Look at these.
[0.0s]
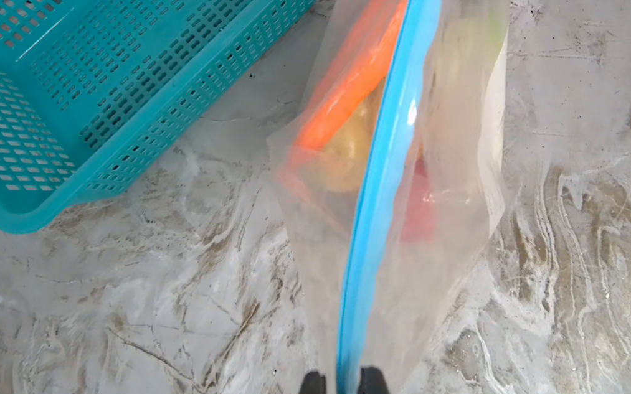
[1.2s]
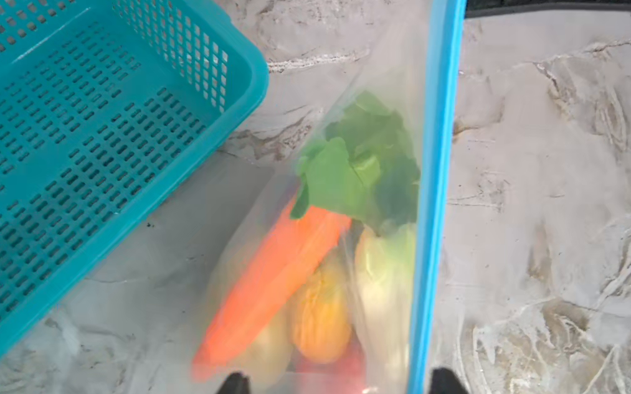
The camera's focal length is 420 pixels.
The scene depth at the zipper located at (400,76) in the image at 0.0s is 3.9 inches.
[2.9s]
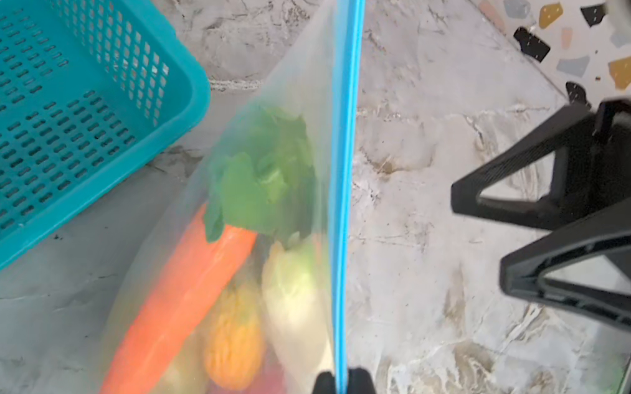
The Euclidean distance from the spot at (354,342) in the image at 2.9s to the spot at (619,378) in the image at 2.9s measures 11.9 inches.
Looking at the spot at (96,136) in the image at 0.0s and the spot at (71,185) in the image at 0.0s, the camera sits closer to the spot at (71,185) in the image at 0.0s.
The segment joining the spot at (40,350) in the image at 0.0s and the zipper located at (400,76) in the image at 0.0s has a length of 17.1 inches.
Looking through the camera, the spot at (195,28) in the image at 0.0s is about 16.9 inches away.
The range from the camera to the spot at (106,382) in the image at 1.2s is 13.7 inches.
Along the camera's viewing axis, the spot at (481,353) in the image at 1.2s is 14.6 inches out.
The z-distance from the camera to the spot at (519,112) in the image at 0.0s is 14.3 inches.
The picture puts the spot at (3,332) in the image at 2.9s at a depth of 12.9 inches.
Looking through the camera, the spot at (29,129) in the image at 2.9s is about 14.3 inches away.
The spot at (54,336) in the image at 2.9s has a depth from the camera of 13.1 inches.
